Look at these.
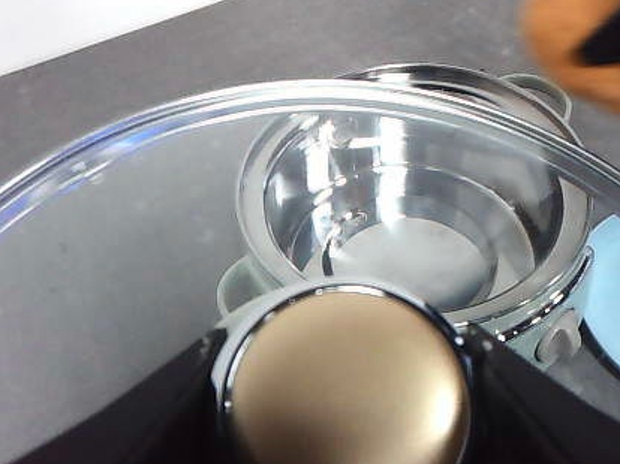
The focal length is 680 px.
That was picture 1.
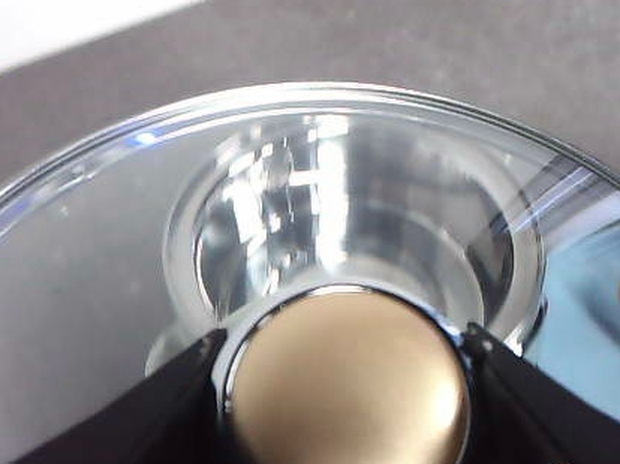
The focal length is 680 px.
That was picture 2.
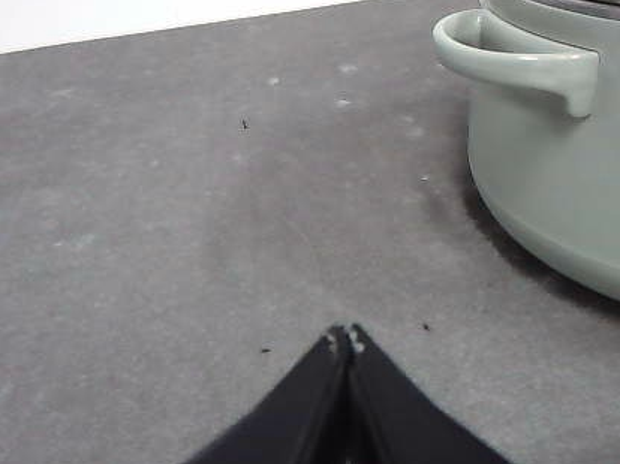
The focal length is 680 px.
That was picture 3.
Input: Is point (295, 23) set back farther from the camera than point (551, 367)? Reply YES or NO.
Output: YES
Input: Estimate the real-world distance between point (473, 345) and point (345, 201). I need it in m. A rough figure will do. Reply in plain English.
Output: Going straight from point (473, 345) to point (345, 201) covers 0.14 m.
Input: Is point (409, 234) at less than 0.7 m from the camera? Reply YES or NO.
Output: YES
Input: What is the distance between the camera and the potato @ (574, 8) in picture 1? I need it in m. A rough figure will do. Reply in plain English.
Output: Along the camera's viewing axis, the potato @ (574, 8) in picture 1 is 0.33 m out.
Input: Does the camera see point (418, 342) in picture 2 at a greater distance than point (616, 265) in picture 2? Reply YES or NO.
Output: NO
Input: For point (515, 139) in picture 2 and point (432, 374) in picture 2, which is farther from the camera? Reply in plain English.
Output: Comparing point (432, 374) in picture 2 and point (515, 139) in picture 2, the more distant object is point (515, 139) in picture 2.
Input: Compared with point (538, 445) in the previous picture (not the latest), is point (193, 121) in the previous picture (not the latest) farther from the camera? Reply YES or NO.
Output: YES
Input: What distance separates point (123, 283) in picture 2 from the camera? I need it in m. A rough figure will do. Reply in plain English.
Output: The photo places point (123, 283) in picture 2 at a depth of 0.17 m.
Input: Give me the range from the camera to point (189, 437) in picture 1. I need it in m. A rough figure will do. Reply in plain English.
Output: Seen from the camera, point (189, 437) in picture 1 lies at a depth of 0.10 m.
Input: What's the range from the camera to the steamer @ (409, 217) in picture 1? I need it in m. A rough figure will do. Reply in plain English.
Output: The distance between the lens and the steamer @ (409, 217) in picture 1 is 0.44 m.
